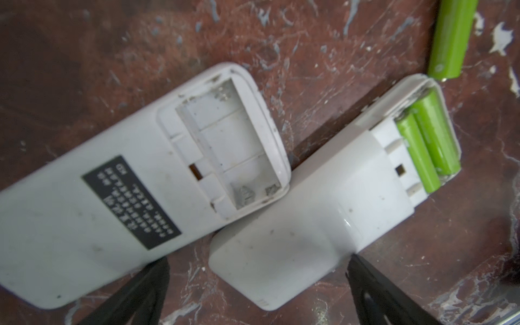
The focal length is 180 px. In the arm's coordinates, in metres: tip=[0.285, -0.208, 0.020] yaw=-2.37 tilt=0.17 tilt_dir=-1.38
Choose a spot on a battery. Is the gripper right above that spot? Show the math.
Battery: at (426, 109)
Where the gripper would land: (257, 267)
Gap right in the image ≈ 0.069 m
Gap up in the image ≈ 0.074 m
Image right, in the arm's axes = (cos(yaw), sin(yaw)) = (cos(-2.37), sin(-2.37)) = (-0.717, -0.697)
Image up, in the arm's axes = (-sin(yaw), cos(yaw)) = (0.697, -0.717)
Move = gap right × image right + gap up × image up = 0.069 × (-0.717, -0.697) + 0.074 × (0.697, -0.717) = (0.002, -0.101) m
Goal = tip + move = (0.285, -0.208) + (0.002, -0.101) = (0.287, -0.309) m
Distance to move = √(0.002² + (-0.101)²) = 0.101 m
Lined up (within 0.02 m)? 0.101 ≥ 0.02, so no
